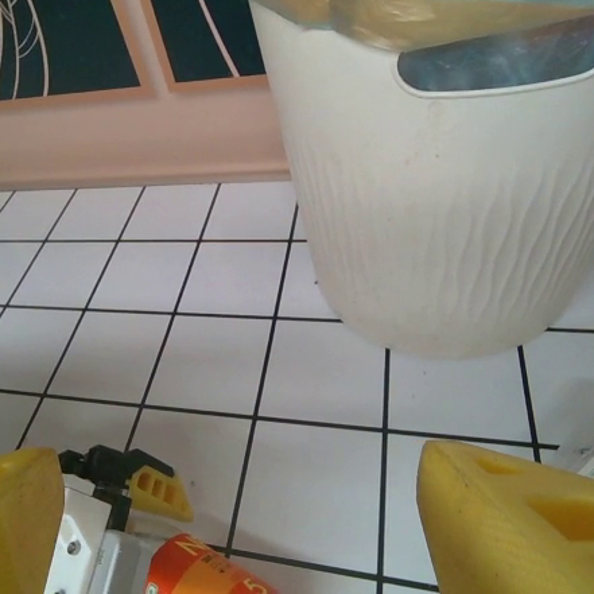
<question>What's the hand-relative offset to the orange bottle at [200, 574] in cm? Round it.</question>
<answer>Left by 2 cm, down by 21 cm and forward by 13 cm.</answer>
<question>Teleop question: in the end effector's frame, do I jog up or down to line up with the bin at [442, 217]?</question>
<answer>Down.</answer>
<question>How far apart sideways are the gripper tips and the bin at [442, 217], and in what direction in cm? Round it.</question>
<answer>Right by 12 cm.</answer>
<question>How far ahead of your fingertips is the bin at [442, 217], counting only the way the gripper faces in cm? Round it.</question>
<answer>Around 22 cm.</answer>
